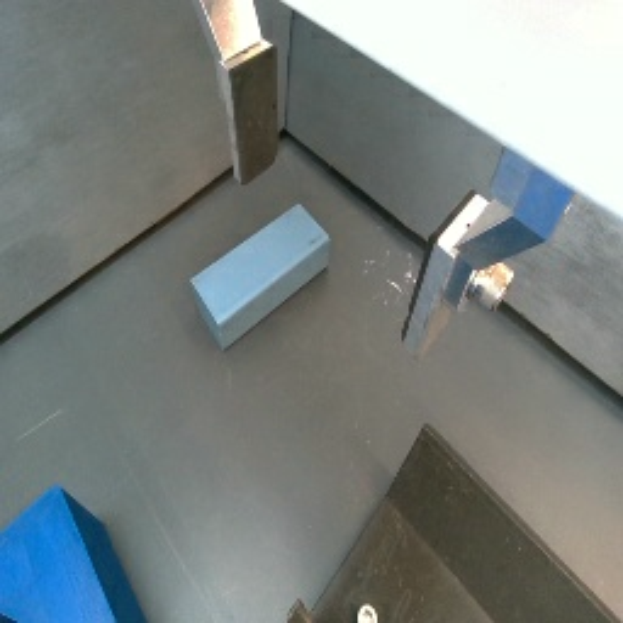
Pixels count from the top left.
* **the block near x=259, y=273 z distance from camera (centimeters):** 27.6
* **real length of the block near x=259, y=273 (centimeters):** 10.2
